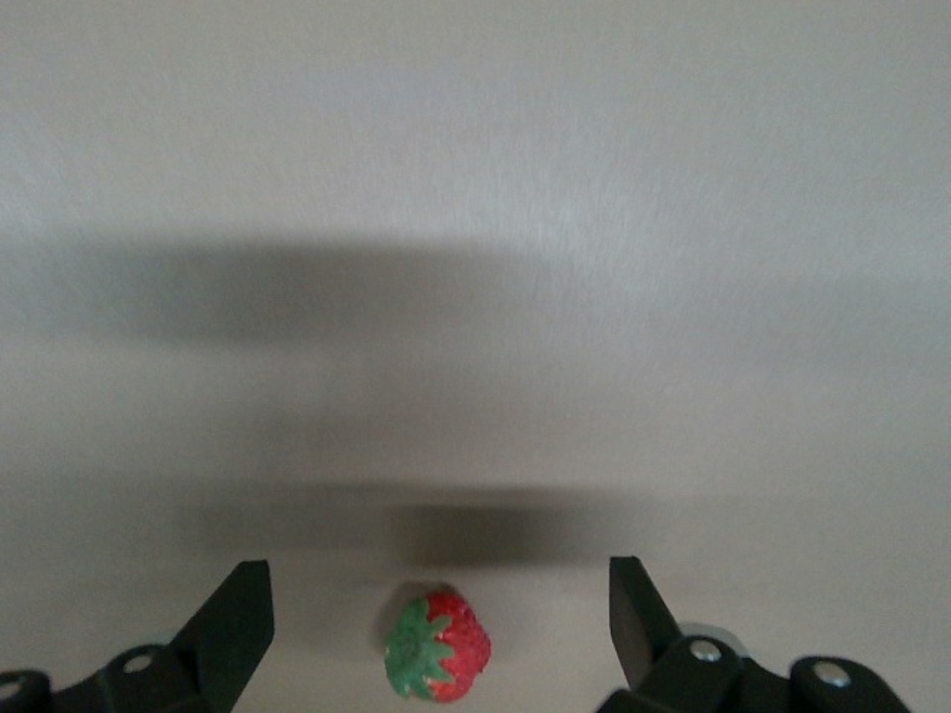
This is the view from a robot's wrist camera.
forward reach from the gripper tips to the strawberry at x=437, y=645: 0.006 meters
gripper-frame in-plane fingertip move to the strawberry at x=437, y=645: left: 0.002 meters, down: 0.028 meters
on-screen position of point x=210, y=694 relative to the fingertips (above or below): below
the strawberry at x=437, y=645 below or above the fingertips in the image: below
